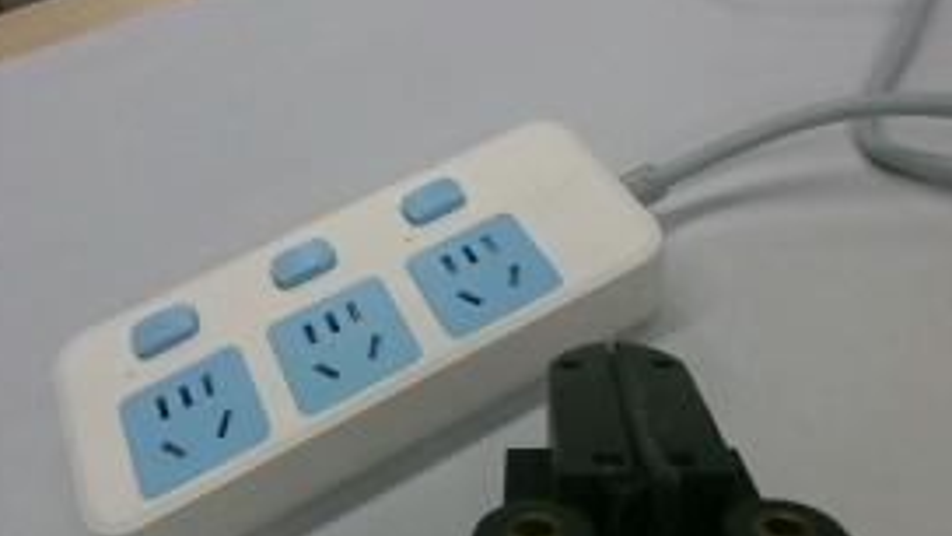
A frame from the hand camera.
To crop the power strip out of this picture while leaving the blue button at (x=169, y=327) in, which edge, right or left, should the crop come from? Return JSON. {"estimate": "right"}
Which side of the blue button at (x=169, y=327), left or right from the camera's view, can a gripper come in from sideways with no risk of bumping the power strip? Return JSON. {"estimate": "left"}
